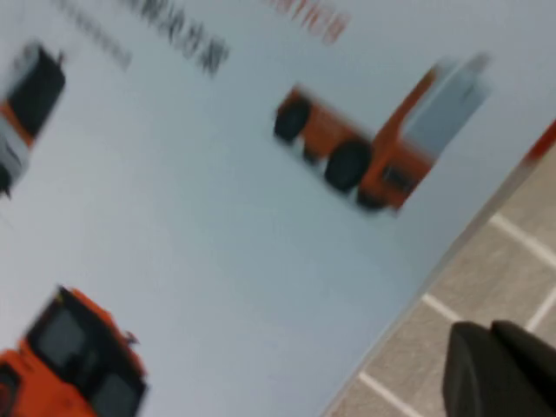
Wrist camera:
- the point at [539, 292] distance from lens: 8.6 inches
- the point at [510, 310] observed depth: 8.6 inches
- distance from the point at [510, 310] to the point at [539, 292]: 0.5 inches
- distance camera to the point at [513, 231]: 8.6 inches
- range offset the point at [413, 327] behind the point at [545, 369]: 5.0 inches
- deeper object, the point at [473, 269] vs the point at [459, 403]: the point at [473, 269]
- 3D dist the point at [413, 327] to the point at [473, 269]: 1.4 inches
